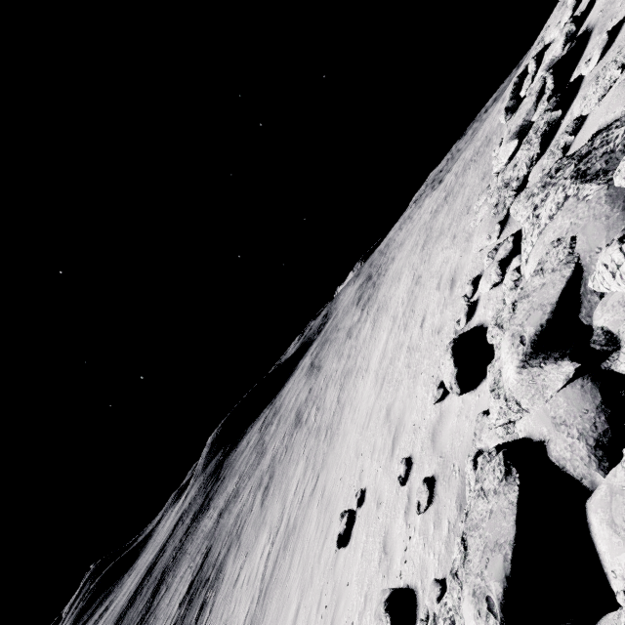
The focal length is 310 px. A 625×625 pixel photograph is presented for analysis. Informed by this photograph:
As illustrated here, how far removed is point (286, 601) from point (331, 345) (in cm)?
3372

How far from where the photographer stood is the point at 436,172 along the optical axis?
255 ft

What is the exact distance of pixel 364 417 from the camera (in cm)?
1271

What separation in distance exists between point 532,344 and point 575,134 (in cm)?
393

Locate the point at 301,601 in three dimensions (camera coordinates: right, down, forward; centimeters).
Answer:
(-39, 1004, 1088)

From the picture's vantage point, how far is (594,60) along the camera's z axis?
4895 mm

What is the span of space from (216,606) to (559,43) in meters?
39.2

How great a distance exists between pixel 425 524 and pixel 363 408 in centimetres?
934

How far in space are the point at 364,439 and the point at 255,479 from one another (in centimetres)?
3446

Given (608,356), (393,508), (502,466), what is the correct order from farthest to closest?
(393,508), (502,466), (608,356)

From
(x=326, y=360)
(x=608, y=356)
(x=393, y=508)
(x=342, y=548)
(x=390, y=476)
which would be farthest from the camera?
(x=326, y=360)

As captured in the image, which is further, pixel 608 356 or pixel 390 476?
pixel 390 476

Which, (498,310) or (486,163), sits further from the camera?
(486,163)

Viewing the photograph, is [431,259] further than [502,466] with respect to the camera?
Yes

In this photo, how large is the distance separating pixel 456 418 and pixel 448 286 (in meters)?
4.75

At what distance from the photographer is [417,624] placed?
3.42 m

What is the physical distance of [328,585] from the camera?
8.50m

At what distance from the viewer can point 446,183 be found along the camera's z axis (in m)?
29.2

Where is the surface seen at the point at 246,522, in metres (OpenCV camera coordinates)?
(-6.76, 21.59, 32.06)

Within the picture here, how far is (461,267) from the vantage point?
8.16 m

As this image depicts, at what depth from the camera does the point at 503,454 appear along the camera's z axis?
8.48ft

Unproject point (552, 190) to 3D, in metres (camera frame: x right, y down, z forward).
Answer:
(2.76, -1.40, 3.60)

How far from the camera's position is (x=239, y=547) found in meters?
29.5
